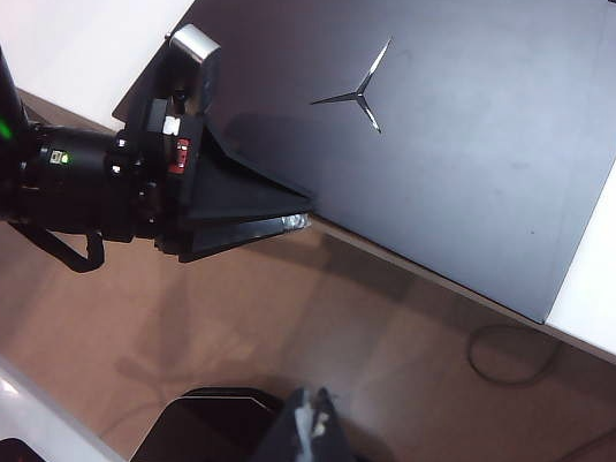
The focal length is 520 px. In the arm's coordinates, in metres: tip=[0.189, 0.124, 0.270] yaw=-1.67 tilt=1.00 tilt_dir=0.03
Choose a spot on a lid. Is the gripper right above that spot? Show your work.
Lid: pixel (465, 131)
Going straight down, the gripper lands at: (458, 433)
Error right in the picture ≈ 0.037 m
Error up in the picture ≈ 0.187 m
Picture right, in the arm's axes = (cos(yaw), sin(yaw)) = (cos(-1.67), sin(-1.67)) = (-0.099, -0.995)
Picture up, in the arm's axes = (-sin(yaw), cos(yaw)) = (0.995, -0.099)
Move = error right × picture right + error up × picture up = 0.037 × (-0.099, -0.995) + 0.187 × (0.995, -0.099) = (0.182, -0.055) m
Goal = tip + move = (0.189, 0.124) + (0.182, -0.055) = (0.371, 0.069) m
Distance to move = √(0.182² + (-0.055)²) = 0.190 m
Lined up (within 0.02 m)? 0.190 ≥ 0.02, so no
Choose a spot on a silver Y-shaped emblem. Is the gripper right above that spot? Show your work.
Silver Y-shaped emblem: pixel (360, 95)
Going straight down, the gripper lands at: (458, 433)
Error right in the picture ≈ -0.038 m
Error up in the picture ≈ 0.223 m
Picture right, in the arm's axes = (cos(yaw), sin(yaw)) = (cos(-1.67), sin(-1.67)) = (-0.099, -0.995)
Picture up, in the arm's axes = (-sin(yaw), cos(yaw)) = (0.995, -0.099)
Move = error right × picture right + error up × picture up = -0.038 × (-0.099, -0.995) + 0.223 × (0.995, -0.099) = (0.226, 0.016) m
Goal = tip + move = (0.189, 0.124) + (0.226, 0.016) = (0.415, 0.140) m
Distance to move = √(0.226² + 0.016²) = 0.227 m
Lined up (within 0.02 m)? 0.227 ≥ 0.02, so no
